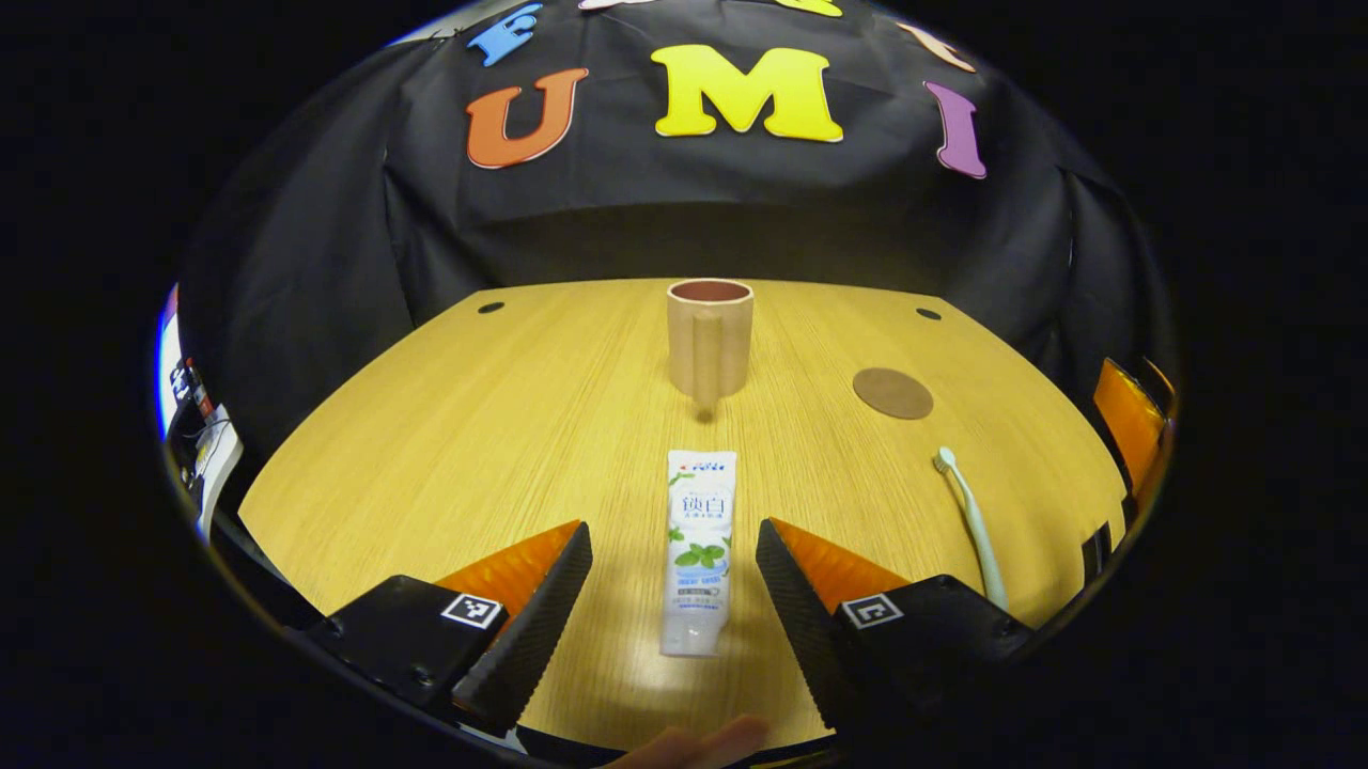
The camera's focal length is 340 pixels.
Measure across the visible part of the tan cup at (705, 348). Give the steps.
Physical size: about 6.8 cm
Endpoints: (669, 348), (750, 348)
Apparent size = 750 - 669 = 81 px
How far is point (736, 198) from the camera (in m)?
0.508
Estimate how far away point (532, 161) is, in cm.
46.8
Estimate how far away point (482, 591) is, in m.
0.080
